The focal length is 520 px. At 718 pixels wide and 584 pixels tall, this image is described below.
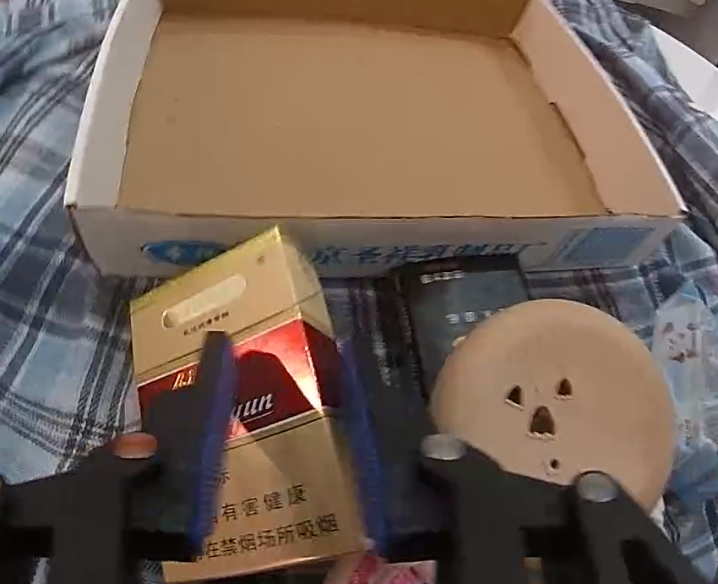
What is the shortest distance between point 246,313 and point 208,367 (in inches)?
0.82

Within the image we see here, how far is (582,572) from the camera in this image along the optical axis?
59 millimetres

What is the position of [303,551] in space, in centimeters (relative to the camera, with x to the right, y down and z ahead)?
(-0.9, 5.1, 9.2)

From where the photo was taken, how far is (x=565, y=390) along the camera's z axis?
0.477 ft

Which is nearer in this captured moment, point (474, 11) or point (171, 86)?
point (171, 86)

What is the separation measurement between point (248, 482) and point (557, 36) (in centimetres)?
28.5

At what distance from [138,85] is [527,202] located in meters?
0.19

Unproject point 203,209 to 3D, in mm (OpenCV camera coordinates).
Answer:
(-60, -32, 194)

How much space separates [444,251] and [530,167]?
0.322 ft

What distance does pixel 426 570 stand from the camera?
0.419 ft

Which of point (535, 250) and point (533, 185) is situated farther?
point (533, 185)

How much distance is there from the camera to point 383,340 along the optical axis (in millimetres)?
184

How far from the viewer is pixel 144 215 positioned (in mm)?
142

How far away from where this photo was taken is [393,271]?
0.19 metres

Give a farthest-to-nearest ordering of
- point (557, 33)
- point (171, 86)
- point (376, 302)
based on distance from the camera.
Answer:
point (557, 33) → point (171, 86) → point (376, 302)

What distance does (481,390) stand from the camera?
139 millimetres

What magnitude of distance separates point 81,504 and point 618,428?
0.14 m

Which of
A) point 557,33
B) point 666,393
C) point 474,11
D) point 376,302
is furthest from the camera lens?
point 474,11

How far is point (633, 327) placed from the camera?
8.24 inches

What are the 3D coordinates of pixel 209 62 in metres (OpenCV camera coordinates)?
(-0.075, -0.116, 0.237)

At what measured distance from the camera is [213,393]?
0.298 ft

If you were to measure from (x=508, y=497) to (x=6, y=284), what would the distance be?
0.18 m

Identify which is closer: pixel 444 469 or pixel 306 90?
pixel 444 469
